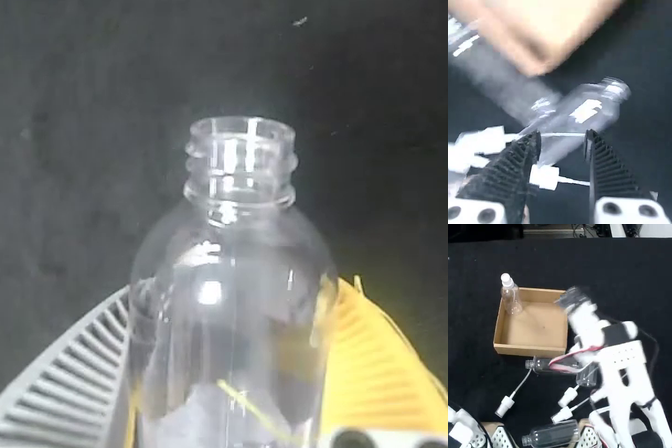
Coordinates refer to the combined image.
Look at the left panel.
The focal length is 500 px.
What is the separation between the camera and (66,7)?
0.463 ft

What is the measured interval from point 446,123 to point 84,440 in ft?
0.39

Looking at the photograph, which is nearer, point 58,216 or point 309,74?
point 309,74

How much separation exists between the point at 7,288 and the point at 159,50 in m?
0.10

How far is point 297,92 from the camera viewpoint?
0.14 metres

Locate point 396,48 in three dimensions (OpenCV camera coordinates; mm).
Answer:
(46, -46, 132)

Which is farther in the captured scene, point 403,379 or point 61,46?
point 61,46

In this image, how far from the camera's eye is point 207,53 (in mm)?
140

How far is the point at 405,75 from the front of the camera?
0.440 feet

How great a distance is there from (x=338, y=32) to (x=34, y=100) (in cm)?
9.0

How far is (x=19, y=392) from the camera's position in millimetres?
88

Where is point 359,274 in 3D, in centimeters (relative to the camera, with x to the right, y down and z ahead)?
(4.2, 1.6, 15.6)

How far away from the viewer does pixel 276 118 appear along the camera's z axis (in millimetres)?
143

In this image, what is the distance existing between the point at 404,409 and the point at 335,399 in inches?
0.48

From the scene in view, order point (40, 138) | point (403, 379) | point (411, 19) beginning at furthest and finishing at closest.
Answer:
point (40, 138) → point (411, 19) → point (403, 379)

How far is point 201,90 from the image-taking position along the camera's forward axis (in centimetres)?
14.4

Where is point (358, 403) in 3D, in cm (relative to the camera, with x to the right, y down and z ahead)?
(2.4, 3.2, 9.1)

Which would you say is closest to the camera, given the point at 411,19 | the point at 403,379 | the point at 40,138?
the point at 403,379

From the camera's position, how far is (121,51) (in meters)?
0.14

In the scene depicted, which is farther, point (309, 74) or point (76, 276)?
point (76, 276)

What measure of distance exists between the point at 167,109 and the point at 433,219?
0.09m

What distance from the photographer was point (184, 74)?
0.14 m

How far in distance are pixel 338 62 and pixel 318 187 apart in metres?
0.04
